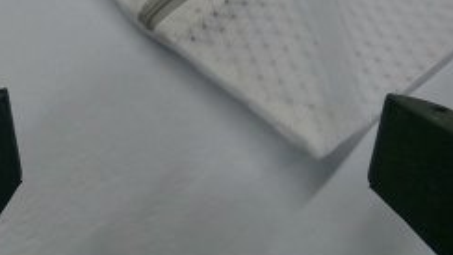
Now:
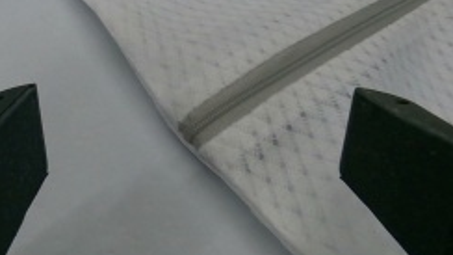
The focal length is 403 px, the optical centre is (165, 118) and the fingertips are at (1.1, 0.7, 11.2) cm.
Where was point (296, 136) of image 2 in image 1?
[232, 7]
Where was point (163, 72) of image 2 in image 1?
out of view
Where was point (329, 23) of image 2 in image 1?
out of view
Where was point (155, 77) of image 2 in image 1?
out of view
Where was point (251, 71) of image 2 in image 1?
out of view
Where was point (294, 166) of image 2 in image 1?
[231, 29]
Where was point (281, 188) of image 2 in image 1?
[220, 47]
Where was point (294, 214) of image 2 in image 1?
[235, 66]
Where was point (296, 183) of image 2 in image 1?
[232, 41]
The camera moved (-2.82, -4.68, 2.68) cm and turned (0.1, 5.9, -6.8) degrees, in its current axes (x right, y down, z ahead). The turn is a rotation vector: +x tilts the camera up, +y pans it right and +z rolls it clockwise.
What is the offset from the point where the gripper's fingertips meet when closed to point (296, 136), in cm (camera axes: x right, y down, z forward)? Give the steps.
In image 1: (232, 7)
Lens distortion: small
Corrected for the turn = (232, 7) rotated by (-0.1, -5.9, 6.8) degrees = (202, 15)
Shift in y = 15 − 136 = -121 px
Pixels from centre = 15 − 118 = -103 px
Depth = (focal length × move down − pixels from centre × move ahead) ÷ shift = (403 × (-4.68) − (-103) × 2.68) ÷ (-121) = (-1886.04 − (-276.04)) ÷ (-121) = -1610 ÷ (-121) = 13.3 cm
Right of the camera = (x − centre x) × depth ÷ focal length = (296 − 165) × 13.3 ÷ 403 = 4.3 cm
Down from the camera = (y − centre y) × depth ÷ focal length = (136 − 118) × 13.3 ÷ 403 = 0.6 cm
From the fingertips = (right, down, depth) − fingertips = (4.3, 0.6, 13.3) − (1.1, 0.7, 11.2) = (3.2, -0.1, 2.1) cm
Between the fingers? no
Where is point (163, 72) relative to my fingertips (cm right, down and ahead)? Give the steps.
In image 1: out of view, so can't triangulate
Estimated depth ≈ 14.7 cm
Right of the camera = (x − centre x) × depth ÷ focal length = (163 − 165) × 14.7 ÷ 403 = -0.1 cm
Down from the camera = (y − centre y) × depth ÷ focal length = (72 − 118) × 14.7 ÷ 403 = -1.7 cm
From the fingertips = (right, down, depth) − fingertips = (-0.1, -1.7, 14.7) − (1.1, 0.7, 11.2) = (-1.2, -2.4, 3.5) cm
Between the fingers? no
